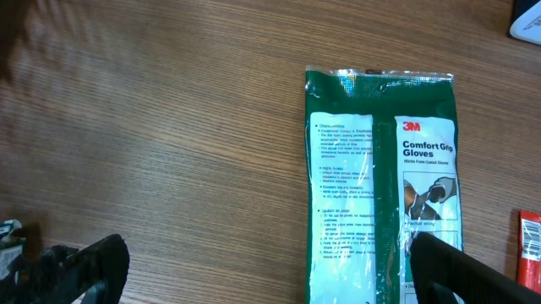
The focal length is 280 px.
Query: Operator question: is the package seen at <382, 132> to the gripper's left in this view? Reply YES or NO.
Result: NO
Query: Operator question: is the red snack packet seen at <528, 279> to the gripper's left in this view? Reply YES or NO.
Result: NO
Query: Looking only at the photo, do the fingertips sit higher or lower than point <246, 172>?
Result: lower
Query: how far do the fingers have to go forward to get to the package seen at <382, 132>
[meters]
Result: 0.144
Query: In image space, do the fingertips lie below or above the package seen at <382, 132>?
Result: below
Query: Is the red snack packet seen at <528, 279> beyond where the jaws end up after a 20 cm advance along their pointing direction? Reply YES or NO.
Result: NO
